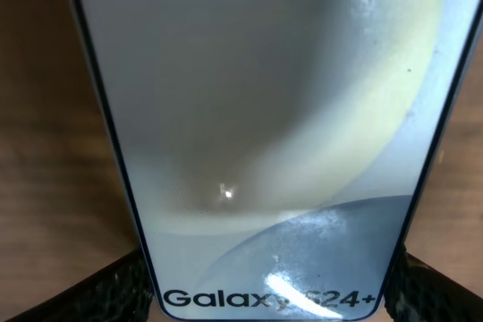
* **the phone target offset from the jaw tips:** 0.1 inches to the right, then 2.3 inches up, then 0.6 inches back
